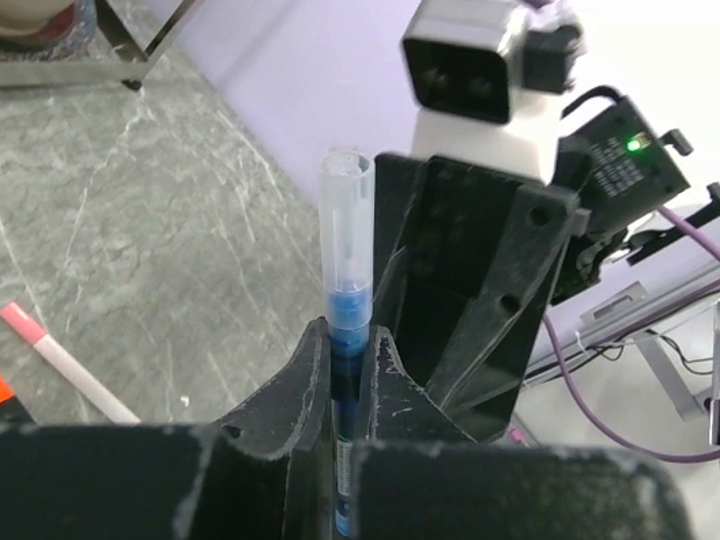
the spot at pixel <707, 529> distance to camera: 99.5 cm.
lens-to-spot at pixel <690, 0> distance: 63.4 cm.
the spot at pixel <707, 529> to the spot at pixel <690, 0> straight line: 94.7 cm.
spatial distance the spot at pixel <515, 226> to the spot at pixel <707, 478>: 105.5 cm.
front-most of the spot at pixel <187, 271>, the spot at pixel <515, 226>: The spot at pixel <515, 226>.
range to the spot at pixel <707, 478>: 96.2 cm.
dist the spot at pixel <472, 350> to the spot at pixel <293, 153>: 69.7 cm.
